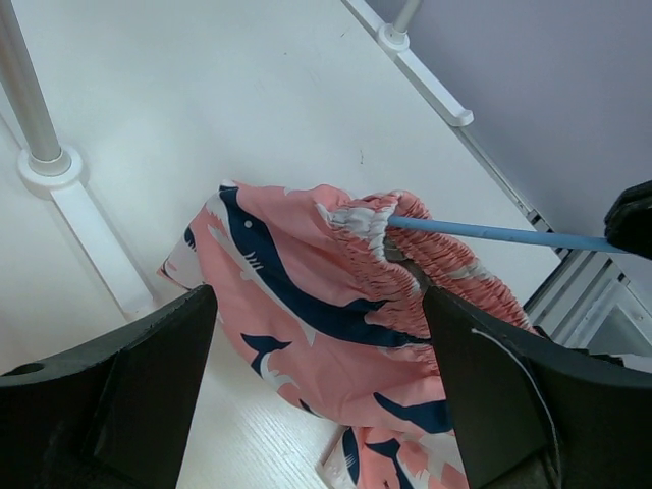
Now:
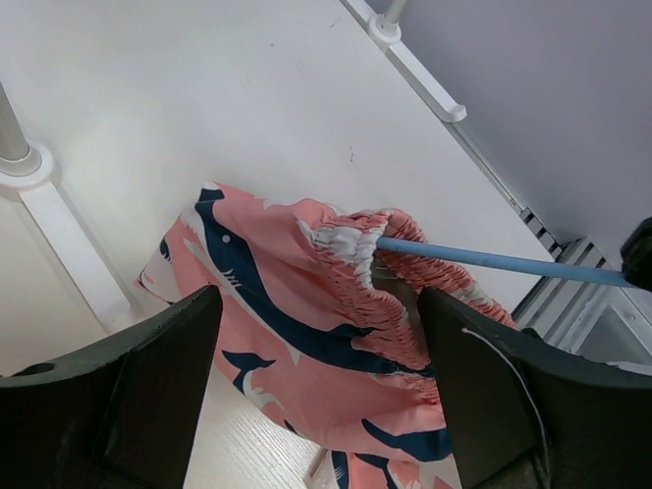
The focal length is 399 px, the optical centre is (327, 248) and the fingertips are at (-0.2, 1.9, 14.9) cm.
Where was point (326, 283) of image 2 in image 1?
[342, 261]
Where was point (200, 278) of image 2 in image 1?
[221, 263]
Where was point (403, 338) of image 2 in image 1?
[414, 306]
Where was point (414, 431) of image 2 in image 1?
[422, 402]
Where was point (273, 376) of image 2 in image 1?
[289, 357]
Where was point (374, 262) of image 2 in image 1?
[386, 240]
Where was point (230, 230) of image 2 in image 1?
[253, 215]
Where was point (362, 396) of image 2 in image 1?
[374, 371]
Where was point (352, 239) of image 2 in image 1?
[366, 218]
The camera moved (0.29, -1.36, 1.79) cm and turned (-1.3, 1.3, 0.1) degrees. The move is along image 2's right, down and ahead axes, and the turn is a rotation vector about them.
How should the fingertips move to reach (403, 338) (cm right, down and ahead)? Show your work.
Match in image 1: (414, 306)
Lens distortion: small
With the camera's turn undone = (414, 306) rotated by (1.3, -1.3, -0.1) degrees = (404, 296)
Shift in y = 296 − 338 = -42 px
Pixels from centre = 296 − 248 = 48 px
Depth = (focal length × move down − pixels from centre × move ahead) / shift = (399 × (-1.36) − 48 × 1.79) / (-42) = (-542.64 − 85.92) / (-42) = -628.56 / (-42) = 15.0 cm
Right of the camera = (x − centre x) × depth / focal length = (403 − 327) × 15.0 / 399 = 2.9 cm
Down from the camera = (y − centre y) × depth / focal length = (338 − 248) × 15.0 / 399 = 3.4 cm
Offset = (right, down, depth) − fingertips = (2.9, 3.4, 15.0) − (-0.2, 1.9, 14.9) = (3.1, 1.5, 0.1) cm
If I closed now, would that point be between the fingertips? maybe
